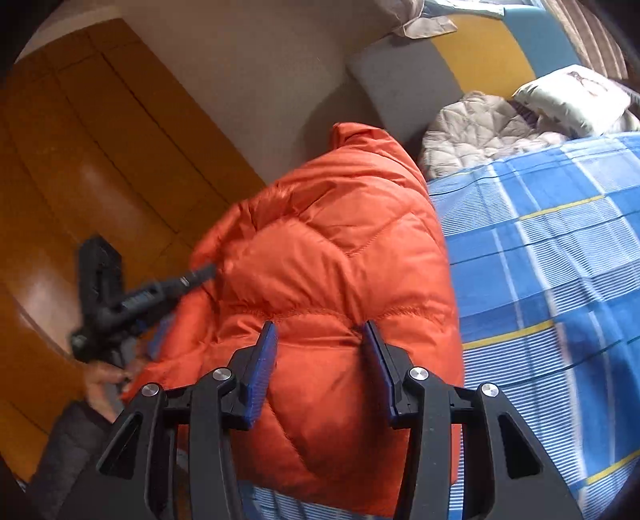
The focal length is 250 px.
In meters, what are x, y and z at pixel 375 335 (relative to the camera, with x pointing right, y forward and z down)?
(0.027, 0.112, 0.032)

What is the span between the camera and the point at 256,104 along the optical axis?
1.20 meters

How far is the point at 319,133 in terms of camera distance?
4.161 feet

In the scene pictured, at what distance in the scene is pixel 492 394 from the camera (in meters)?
0.06

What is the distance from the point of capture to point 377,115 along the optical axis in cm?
83.0

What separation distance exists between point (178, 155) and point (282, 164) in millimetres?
661

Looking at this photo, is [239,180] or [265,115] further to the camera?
[239,180]

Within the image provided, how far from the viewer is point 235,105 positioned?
1215mm

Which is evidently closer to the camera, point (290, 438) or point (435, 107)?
point (290, 438)

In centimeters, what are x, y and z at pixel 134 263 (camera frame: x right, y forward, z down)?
(-78.9, 85.0, -2.2)

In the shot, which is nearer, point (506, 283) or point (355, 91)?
point (506, 283)

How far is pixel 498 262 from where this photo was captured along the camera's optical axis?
230mm

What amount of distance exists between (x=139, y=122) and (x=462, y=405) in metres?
1.53

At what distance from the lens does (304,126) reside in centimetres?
125.6

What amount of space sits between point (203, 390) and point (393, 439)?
8.4 cm

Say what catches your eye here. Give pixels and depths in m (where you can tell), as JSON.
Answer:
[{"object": "pillow", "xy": [577, 99]}, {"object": "white quilted garment", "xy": [475, 131], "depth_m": 0.573}, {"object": "wooden wardrobe", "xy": [81, 160]}, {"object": "bed sheet", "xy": [539, 259]}, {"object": "jacket", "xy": [340, 249]}]

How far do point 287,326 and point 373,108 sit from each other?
0.98m

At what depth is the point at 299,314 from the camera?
14.7cm
